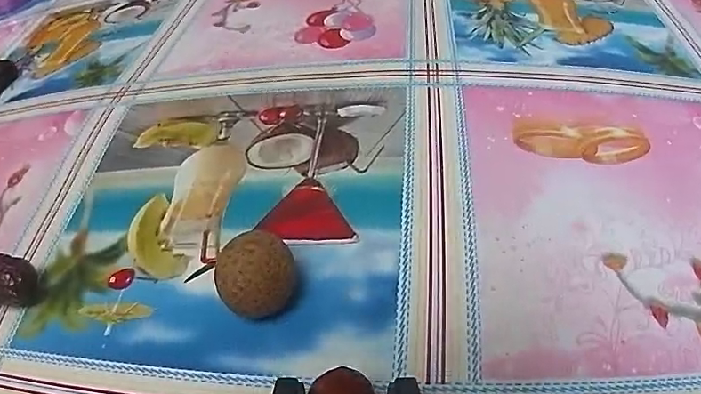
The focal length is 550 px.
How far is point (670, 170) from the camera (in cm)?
17.0
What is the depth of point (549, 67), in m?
0.216
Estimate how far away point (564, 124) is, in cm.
19.0
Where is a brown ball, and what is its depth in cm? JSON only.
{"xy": [257, 280], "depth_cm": 13.8}
